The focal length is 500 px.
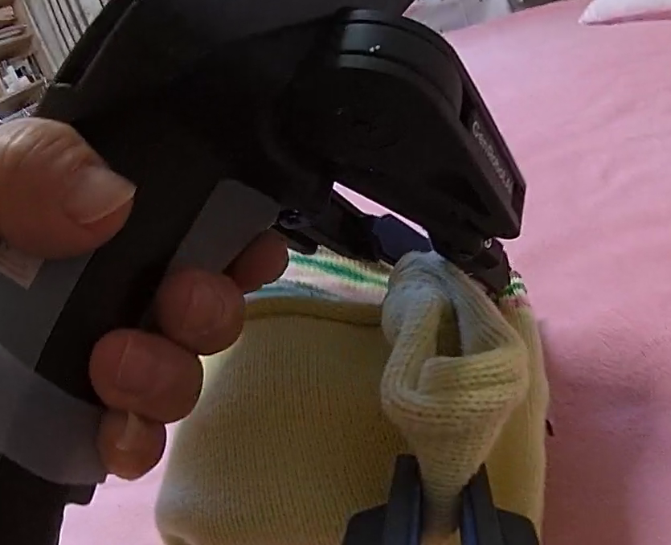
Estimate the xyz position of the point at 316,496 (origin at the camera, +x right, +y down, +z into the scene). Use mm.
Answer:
(-7, 59, 122)

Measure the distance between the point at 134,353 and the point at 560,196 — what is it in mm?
319

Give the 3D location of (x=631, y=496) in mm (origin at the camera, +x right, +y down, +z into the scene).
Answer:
(102, 78, 138)

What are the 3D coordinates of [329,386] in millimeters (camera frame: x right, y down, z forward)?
(-2, 33, 143)

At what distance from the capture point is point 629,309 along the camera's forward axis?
0.21 meters

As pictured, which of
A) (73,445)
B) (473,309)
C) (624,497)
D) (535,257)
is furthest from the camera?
(535,257)

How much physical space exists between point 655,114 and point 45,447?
51.7cm

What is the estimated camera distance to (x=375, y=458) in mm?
126

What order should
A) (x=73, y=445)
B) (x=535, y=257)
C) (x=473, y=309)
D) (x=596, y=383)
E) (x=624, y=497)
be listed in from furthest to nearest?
(x=535, y=257) → (x=596, y=383) → (x=624, y=497) → (x=473, y=309) → (x=73, y=445)

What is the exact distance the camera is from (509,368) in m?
0.10

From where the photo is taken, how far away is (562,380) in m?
0.20

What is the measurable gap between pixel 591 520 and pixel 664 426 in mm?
51

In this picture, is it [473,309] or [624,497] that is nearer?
[473,309]

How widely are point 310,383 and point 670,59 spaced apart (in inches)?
26.83

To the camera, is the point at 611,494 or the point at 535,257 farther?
the point at 535,257

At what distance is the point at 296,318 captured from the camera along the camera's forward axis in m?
0.17

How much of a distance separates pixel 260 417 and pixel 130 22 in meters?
0.11

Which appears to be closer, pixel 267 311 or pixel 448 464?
pixel 448 464

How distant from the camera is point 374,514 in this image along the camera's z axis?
9.3 centimetres

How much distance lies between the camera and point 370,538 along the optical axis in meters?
0.09

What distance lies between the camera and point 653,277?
22.5 centimetres

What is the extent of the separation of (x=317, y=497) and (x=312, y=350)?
0.158ft

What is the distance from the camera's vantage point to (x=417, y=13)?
151.0cm
